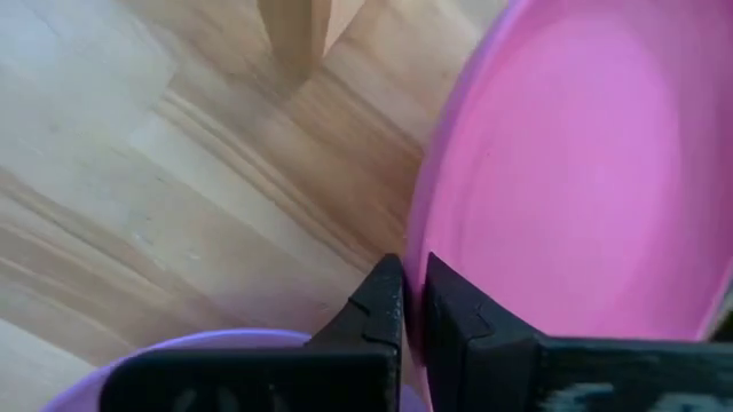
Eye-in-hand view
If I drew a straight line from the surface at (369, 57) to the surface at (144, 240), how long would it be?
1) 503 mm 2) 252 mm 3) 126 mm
3)

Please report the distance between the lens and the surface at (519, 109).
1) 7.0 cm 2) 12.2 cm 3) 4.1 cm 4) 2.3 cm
2)

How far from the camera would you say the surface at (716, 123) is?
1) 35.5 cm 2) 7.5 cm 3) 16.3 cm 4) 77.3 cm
3)

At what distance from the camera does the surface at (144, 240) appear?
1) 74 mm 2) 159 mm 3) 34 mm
2)

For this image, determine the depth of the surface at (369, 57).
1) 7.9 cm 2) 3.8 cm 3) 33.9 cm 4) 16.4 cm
4)

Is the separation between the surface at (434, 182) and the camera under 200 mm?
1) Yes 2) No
1)

